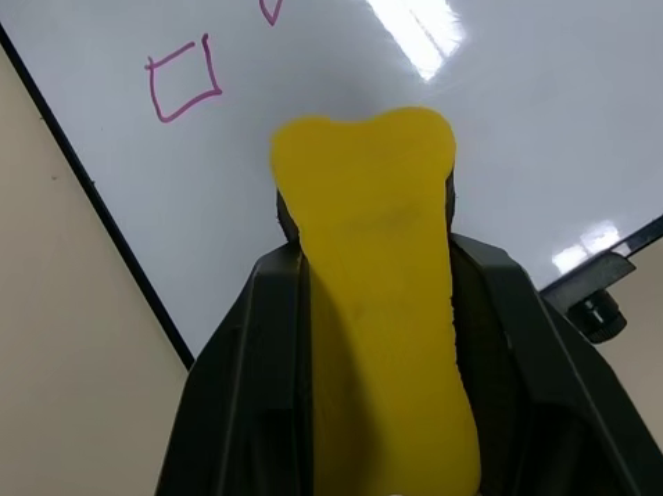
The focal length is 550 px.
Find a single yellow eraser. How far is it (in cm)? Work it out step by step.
Pixel: (377, 306)
Edge pixels: (360, 121), (390, 495)
Size in the image = √((390 - 360)² + (495 - 121)²) = 375 px
True size ≈ 5.7 cm
Distance from the camera = focal length × true size / size in the image = 550 × 5.7 / 375 = 8.4 cm
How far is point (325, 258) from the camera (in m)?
0.085
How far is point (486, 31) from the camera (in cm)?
16.4
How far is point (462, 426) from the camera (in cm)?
7.6
